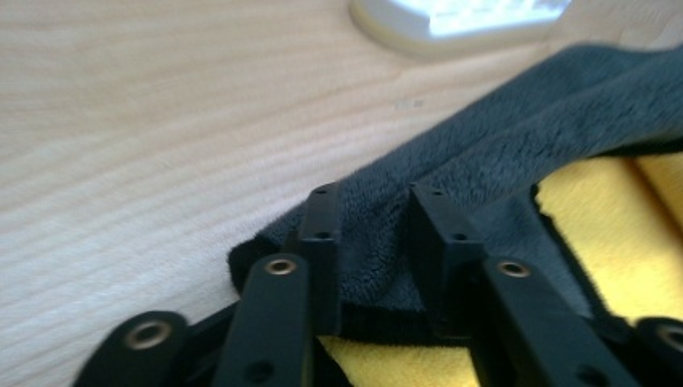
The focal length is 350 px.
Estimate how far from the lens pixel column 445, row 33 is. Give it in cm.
The depth is 18.9 centimetres.
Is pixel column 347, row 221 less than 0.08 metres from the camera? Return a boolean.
False
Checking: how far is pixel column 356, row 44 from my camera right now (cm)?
Roughly 19.0 centimetres from the viewpoint.
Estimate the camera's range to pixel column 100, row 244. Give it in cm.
Somewhere near 10.4 centimetres.
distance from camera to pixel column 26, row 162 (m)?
The depth is 0.111 metres.
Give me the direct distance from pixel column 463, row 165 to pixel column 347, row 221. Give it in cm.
That's roughly 4.9 centimetres.
